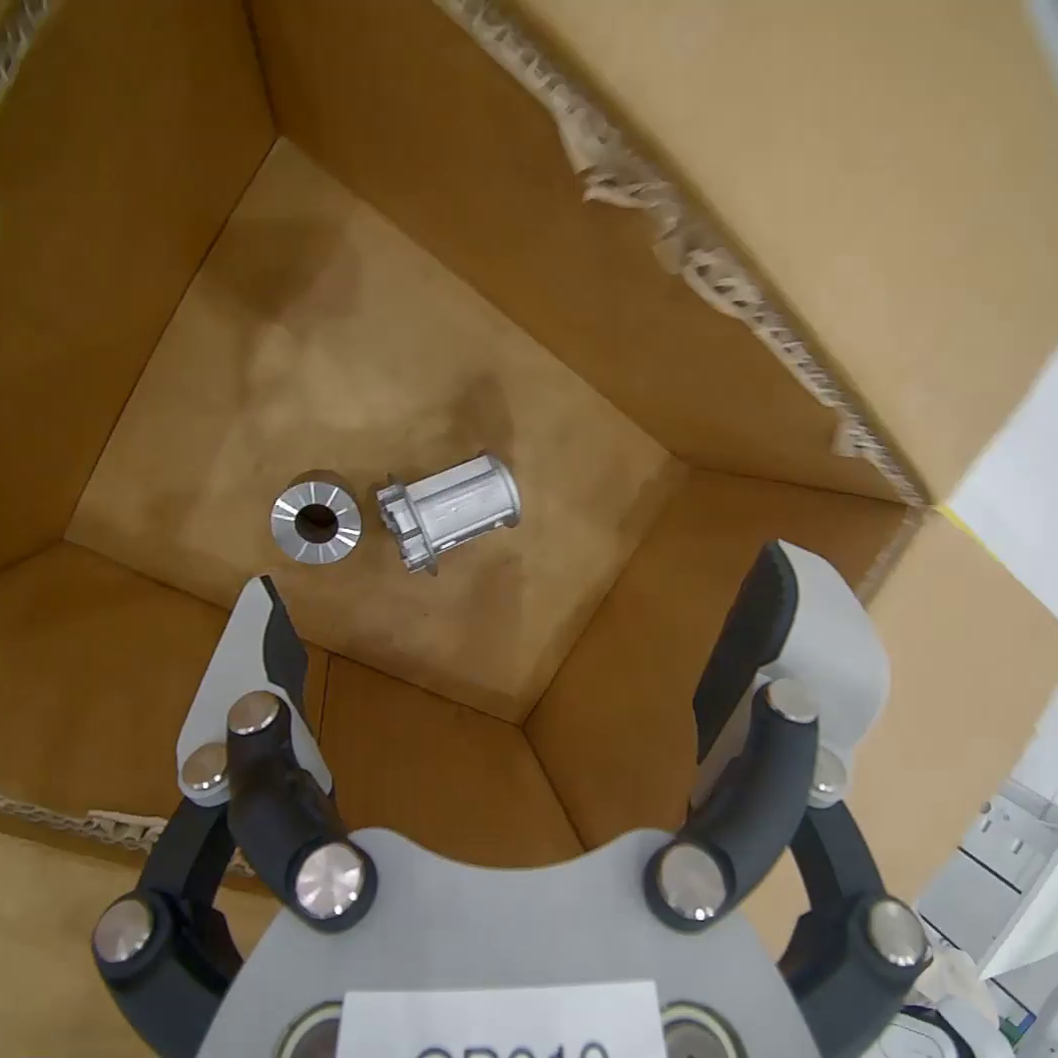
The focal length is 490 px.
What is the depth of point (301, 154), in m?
0.22
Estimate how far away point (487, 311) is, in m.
0.27
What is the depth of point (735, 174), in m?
0.13
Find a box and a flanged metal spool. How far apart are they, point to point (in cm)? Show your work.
Box: pixel (288, 236), depth ≈ 23.1 cm
Flanged metal spool: pixel (314, 516), depth ≈ 23.6 cm
Offset in the image plane ≈ 14.1 cm
Depth offset = 23.6 - 23.1 = 0.5 cm
Total distance = √(offset in the image plane² + depth offset²) = √(14.1² + 0.5²) = 14.1 cm
